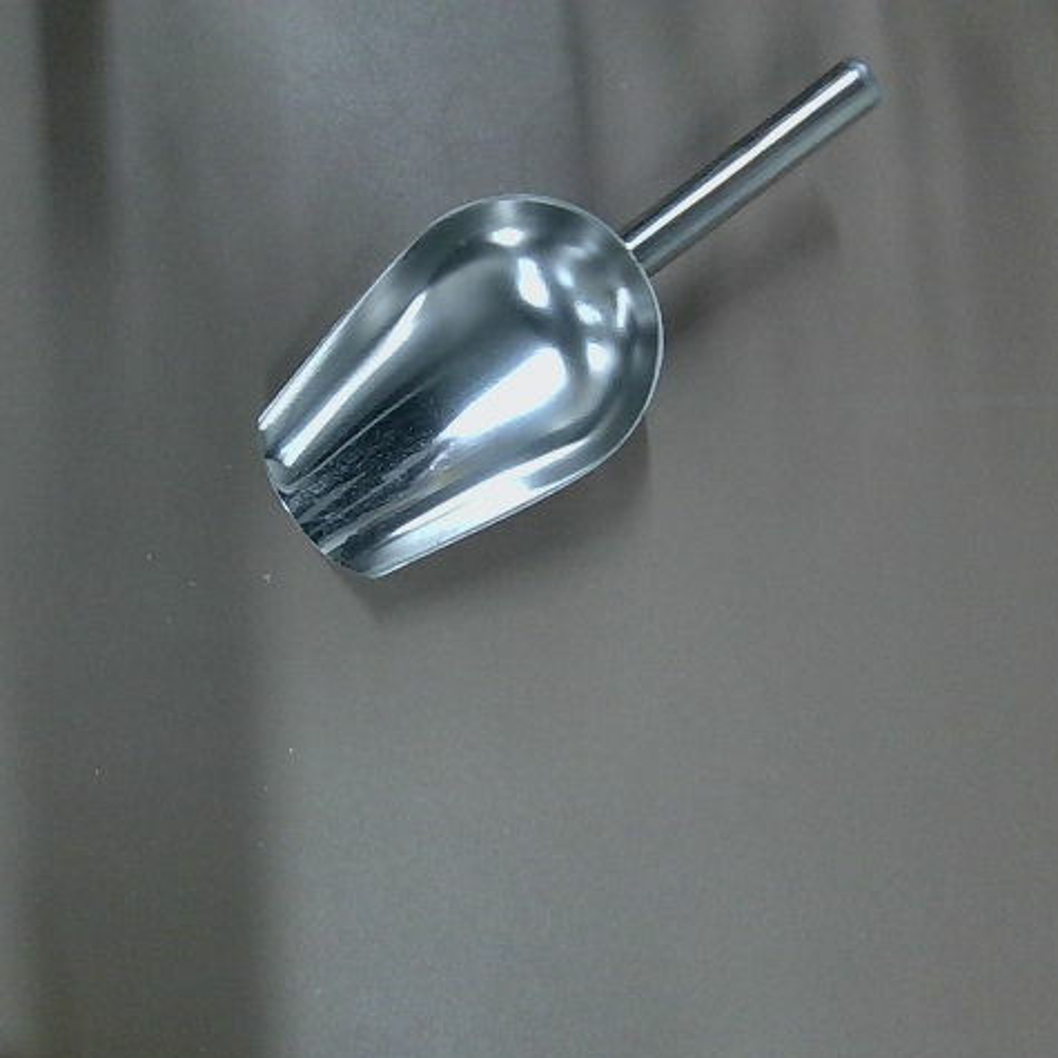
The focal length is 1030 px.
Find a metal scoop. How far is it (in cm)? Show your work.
Position in the image: (493, 368)
Edges: (486, 201), (658, 373)
Span in the image = √((658 - 486)² + (373 - 201)²) = 243 px
True span ≈ 8.1 cm
Depth = focal length × true span / span in the image = 1030 × 8.1 / 243 = 34.3 cm
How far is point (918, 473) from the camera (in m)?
0.380
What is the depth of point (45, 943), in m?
0.372
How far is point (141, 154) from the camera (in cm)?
38.1
